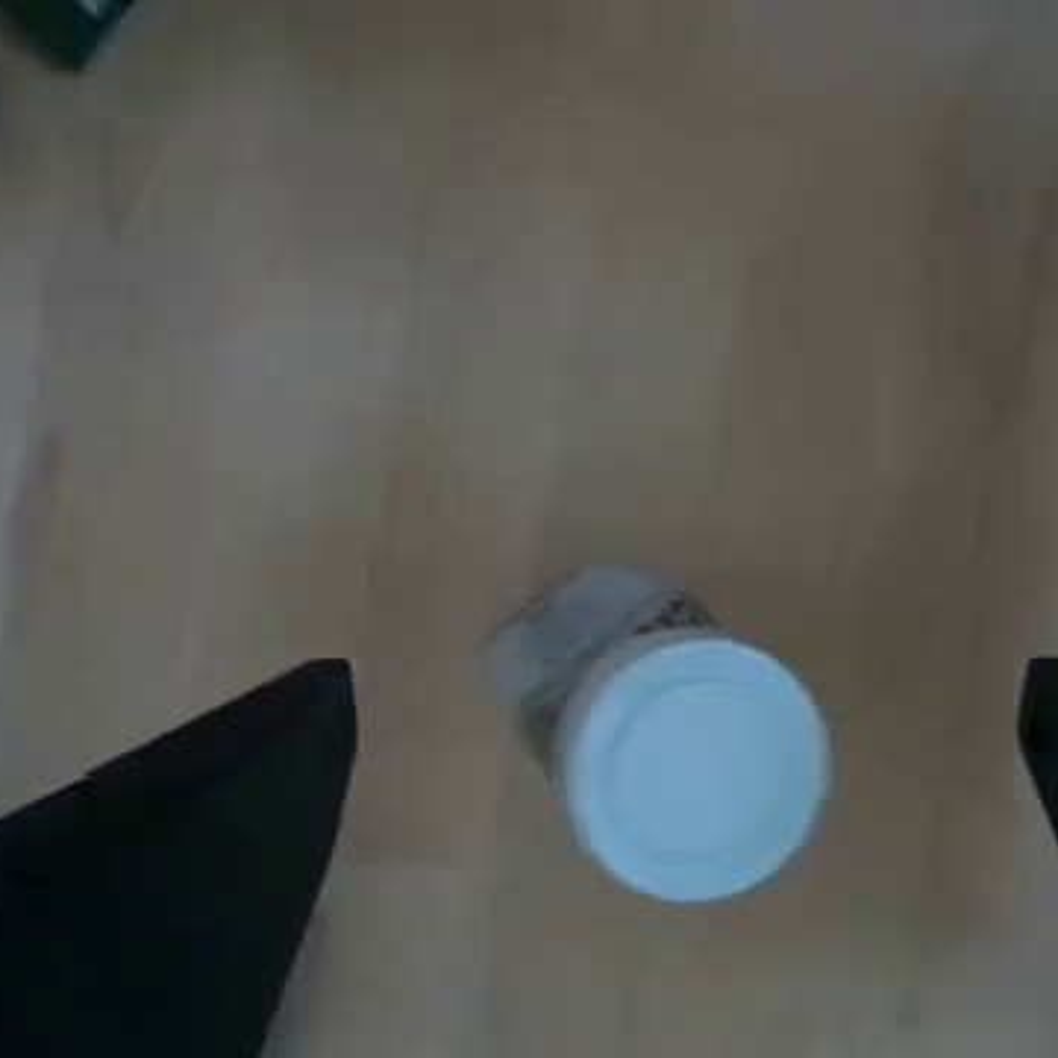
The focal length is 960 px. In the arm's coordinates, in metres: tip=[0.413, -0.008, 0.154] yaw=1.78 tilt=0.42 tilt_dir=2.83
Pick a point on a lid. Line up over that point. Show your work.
Lid: at (697, 759)
Where the gripper would land: (518, 603)
Error right in the picture ≈ 0.017 m
Error up in the picture ≈ -0.020 m
Picture right, in the arm's axes = (cos(yaw), sin(yaw)) = (cos(1.78), sin(1.78)) = (-0.208, 0.978)
Picture up, in the arm's axes = (-sin(yaw), cos(yaw)) = (-0.978, -0.208)
Move = error right × picture right + error up × picture up = 0.017 × (-0.208, 0.978) + (-0.020) × (-0.978, -0.208) = (0.016, 0.021) m
Goal = tip + move = (0.413, -0.008) + (0.016, 0.021) = (0.429, 0.013) m
Distance to move = √(0.016² + 0.021²) = 0.026 m
Lined up before moving (within 0.02 m)? 0.026 ≥ 0.02, so no
